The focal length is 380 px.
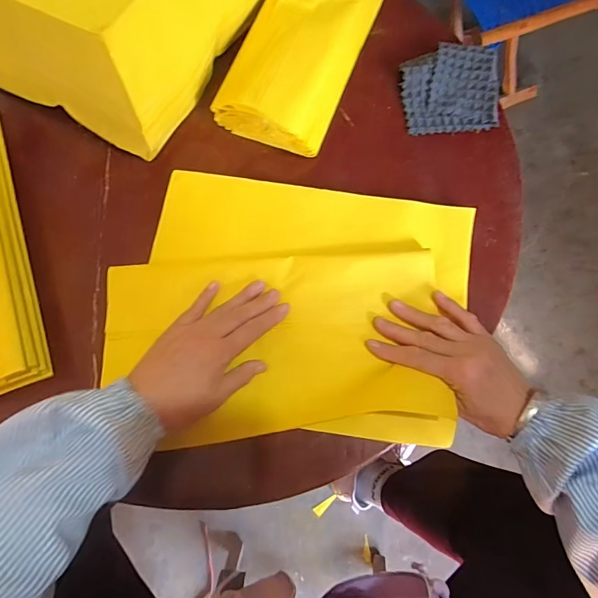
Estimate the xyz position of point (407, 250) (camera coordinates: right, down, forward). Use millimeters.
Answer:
(122, -55, 434)

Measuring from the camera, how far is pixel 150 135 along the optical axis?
43.4cm

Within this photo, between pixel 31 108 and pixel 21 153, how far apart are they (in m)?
0.068

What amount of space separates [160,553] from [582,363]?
1.046 m

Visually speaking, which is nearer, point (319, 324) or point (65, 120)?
point (319, 324)

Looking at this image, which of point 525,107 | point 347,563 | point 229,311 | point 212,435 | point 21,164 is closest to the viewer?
point 212,435

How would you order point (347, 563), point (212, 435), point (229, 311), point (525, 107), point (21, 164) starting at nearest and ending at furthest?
point (212, 435)
point (229, 311)
point (21, 164)
point (347, 563)
point (525, 107)

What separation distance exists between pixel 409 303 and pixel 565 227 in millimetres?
750

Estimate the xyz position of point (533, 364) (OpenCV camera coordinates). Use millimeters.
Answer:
(559, 156, 916)

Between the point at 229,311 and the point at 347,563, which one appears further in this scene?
the point at 347,563

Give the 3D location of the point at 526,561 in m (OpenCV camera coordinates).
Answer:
(0.311, 0.360, 0.525)

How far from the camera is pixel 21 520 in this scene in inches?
10.10

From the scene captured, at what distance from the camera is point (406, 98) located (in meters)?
0.494

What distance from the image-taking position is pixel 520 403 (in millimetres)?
357

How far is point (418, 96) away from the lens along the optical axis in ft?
1.606

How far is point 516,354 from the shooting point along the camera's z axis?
0.930m

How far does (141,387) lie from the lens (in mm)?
332

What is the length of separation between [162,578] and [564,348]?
104.7 centimetres

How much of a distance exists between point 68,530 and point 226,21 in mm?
536

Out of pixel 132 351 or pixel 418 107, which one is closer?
pixel 132 351

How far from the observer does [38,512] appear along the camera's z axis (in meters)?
0.261

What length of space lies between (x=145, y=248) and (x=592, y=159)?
1.343 m

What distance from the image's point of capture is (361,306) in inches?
16.57
